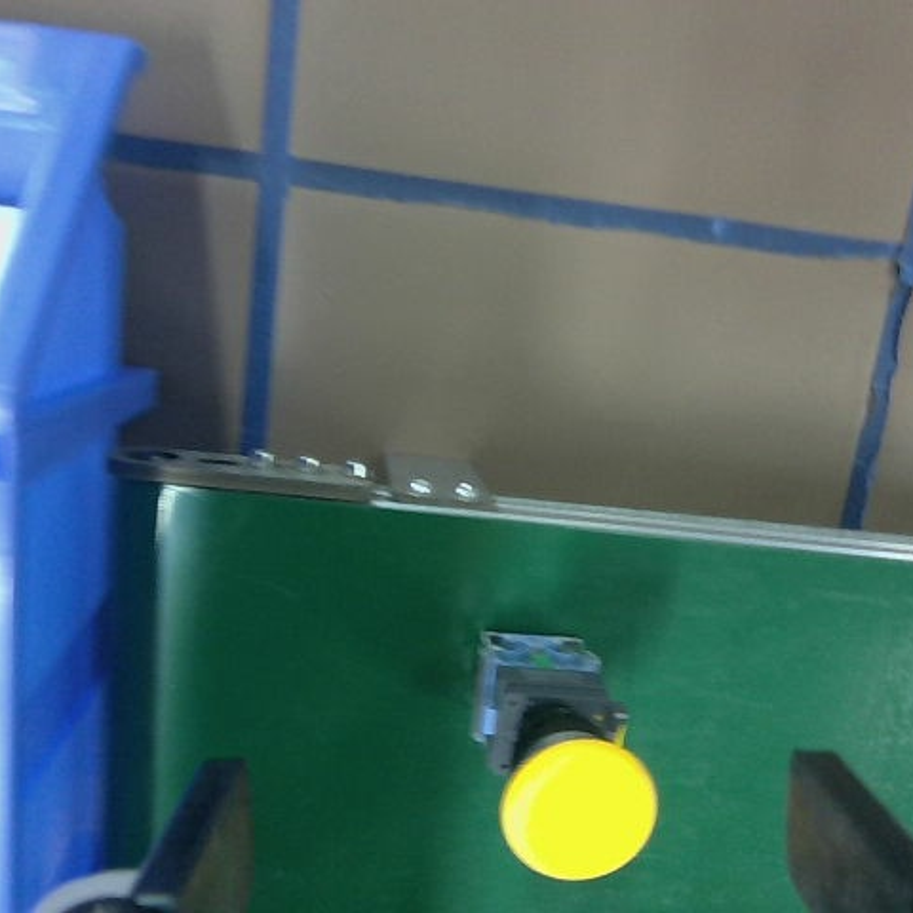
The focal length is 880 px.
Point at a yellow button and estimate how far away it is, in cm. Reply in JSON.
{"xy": [579, 803], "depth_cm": 23.5}
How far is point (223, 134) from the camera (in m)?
0.315
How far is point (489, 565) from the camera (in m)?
0.277
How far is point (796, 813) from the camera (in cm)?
14.1
